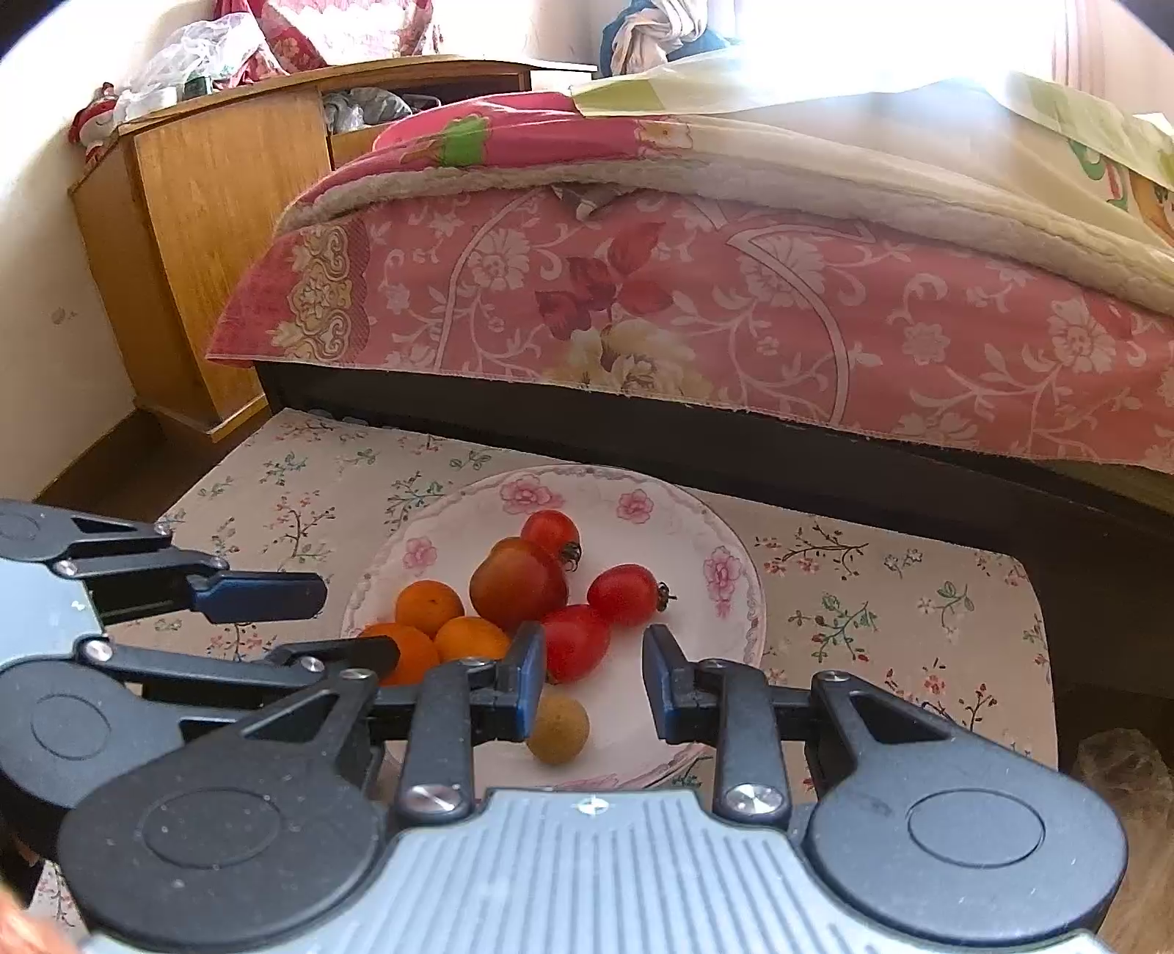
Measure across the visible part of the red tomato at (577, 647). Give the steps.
True span ≈ 3.0 cm
Opposite edges: (573, 605), (581, 678)
Span in pixels = √((581 − 573)² + (678 − 605)²) = 73 px
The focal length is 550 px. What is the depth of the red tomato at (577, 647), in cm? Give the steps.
Depth = focal length × true span / span in pixels = 550 × 3.0 / 73 = 22.6 cm
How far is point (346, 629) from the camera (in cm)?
22.1
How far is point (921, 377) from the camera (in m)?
0.227
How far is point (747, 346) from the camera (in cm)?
26.5
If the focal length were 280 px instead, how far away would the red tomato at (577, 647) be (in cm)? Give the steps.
Depth = focal length × true span / span in pixels = 280 × 3.0 / 73 = 11.5 cm
